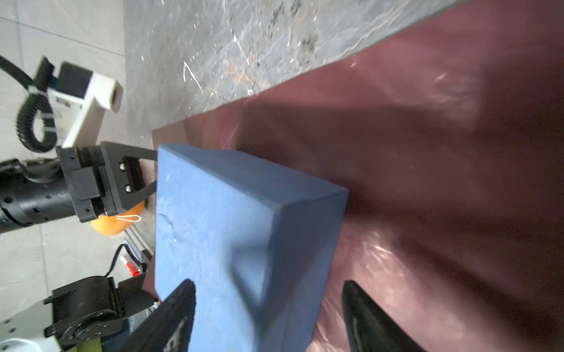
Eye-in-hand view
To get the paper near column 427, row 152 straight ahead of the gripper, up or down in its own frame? up
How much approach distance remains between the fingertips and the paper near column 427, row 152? 1.3 in
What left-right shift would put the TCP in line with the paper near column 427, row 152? 3.3 in right
